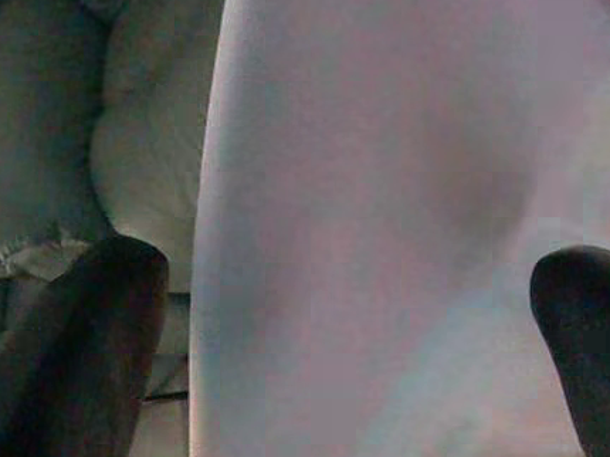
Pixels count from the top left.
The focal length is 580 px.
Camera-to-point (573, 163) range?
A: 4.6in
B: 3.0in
A

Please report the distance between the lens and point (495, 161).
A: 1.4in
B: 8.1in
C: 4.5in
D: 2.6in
C

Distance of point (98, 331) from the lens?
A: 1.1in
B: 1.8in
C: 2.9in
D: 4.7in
C

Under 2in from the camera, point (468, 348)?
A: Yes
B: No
B

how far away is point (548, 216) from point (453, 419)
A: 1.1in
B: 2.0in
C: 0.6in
B

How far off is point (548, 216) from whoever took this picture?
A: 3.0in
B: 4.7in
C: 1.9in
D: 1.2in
B

